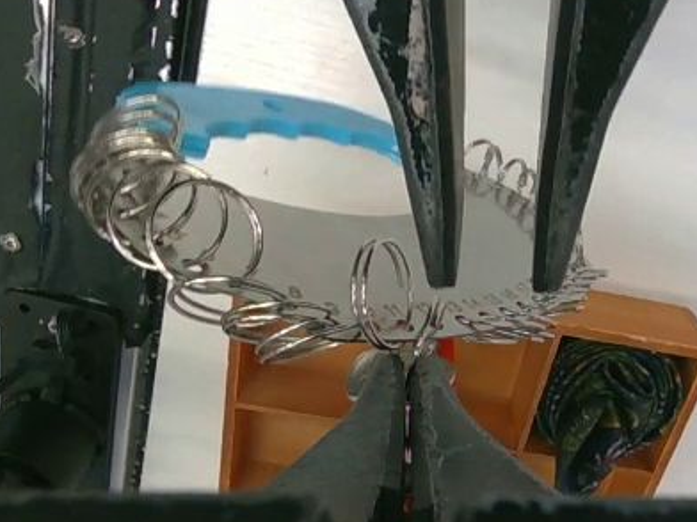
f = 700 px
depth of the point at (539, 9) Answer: 13.2in
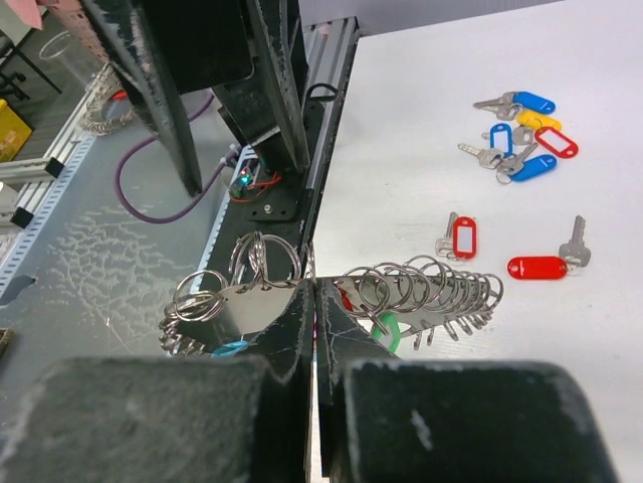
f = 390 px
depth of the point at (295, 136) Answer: 5.5in
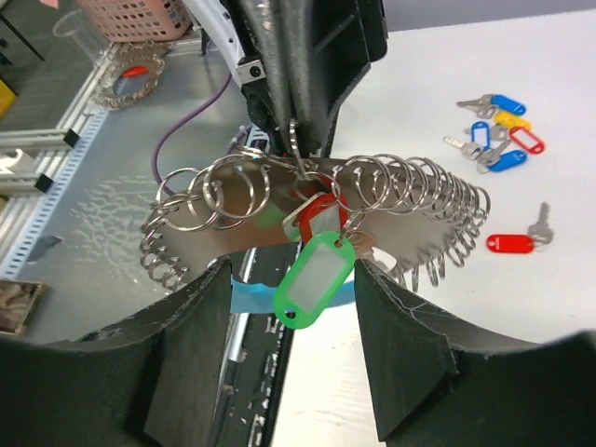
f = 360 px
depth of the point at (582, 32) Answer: 20.6in
